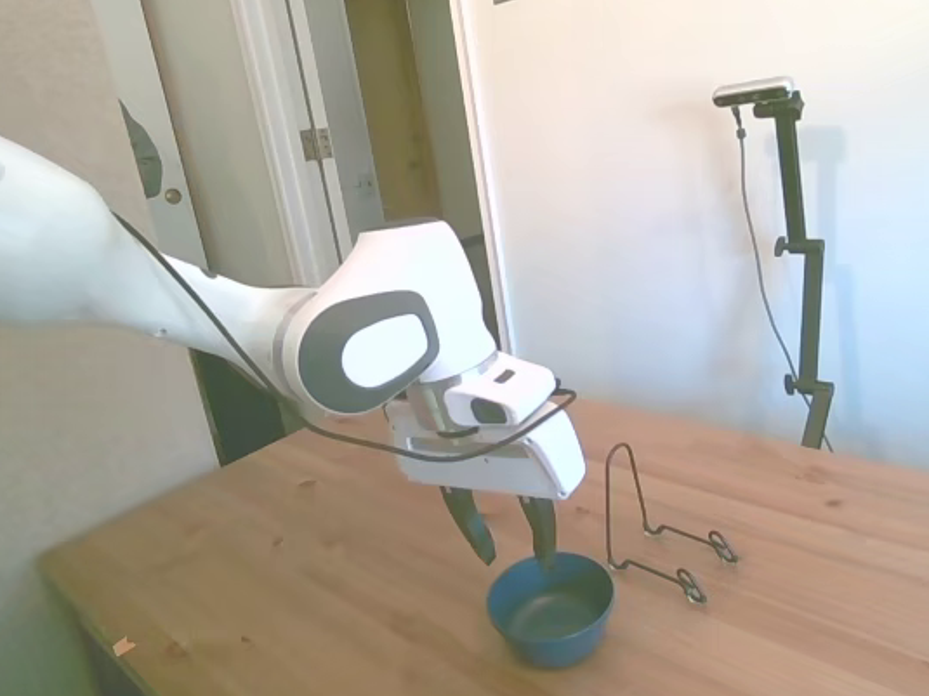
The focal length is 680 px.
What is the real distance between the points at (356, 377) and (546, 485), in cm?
18.7
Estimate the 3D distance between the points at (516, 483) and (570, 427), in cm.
7.0
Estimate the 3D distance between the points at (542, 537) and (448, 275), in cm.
25.1
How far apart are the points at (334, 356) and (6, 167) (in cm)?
21.4
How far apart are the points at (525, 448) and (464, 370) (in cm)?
8.3
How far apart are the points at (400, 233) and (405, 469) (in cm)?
25.8
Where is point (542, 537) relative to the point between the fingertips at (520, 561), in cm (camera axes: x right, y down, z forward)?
2.1, -4.1, -4.8
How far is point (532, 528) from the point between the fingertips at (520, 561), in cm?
6.7
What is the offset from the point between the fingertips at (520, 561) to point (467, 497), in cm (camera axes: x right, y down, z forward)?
-5.0, -6.2, -0.1
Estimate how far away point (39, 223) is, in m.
0.364
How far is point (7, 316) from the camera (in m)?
0.374
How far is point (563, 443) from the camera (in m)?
0.558
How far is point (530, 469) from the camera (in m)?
0.568
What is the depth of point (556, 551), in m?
0.628
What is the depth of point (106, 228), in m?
0.412
